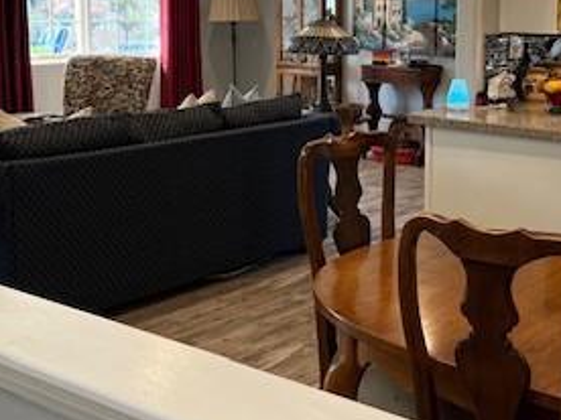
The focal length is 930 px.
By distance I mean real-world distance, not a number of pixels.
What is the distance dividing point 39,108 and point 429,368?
6.62 metres

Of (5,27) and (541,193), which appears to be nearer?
(541,193)

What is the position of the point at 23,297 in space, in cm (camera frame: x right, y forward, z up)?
(-38, 149, -13)

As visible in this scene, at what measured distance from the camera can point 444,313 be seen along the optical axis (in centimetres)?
194

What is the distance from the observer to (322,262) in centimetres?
238

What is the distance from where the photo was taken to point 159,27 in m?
8.63

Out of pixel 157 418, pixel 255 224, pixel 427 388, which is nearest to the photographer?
pixel 157 418

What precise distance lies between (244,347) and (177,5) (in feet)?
17.5

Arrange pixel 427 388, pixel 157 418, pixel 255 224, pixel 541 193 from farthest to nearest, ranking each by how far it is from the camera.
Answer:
pixel 255 224 → pixel 541 193 → pixel 427 388 → pixel 157 418

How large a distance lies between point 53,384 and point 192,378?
0.61 ft

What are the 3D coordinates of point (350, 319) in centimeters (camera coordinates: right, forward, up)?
(15, 196, -23)

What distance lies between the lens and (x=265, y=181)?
4.66 meters

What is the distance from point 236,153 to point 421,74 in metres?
3.35

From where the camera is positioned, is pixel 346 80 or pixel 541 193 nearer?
pixel 541 193

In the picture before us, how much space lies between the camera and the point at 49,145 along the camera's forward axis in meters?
3.89

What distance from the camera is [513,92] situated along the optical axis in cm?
418

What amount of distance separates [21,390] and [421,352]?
0.72 meters

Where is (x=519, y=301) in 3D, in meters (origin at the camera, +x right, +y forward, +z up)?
(0.52, 2.00, -0.20)

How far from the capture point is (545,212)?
3.66 metres

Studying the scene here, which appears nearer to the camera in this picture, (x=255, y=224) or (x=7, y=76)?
(x=255, y=224)

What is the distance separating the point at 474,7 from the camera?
426 cm

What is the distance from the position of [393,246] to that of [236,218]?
2.15 meters

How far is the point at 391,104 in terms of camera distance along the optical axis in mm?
7919
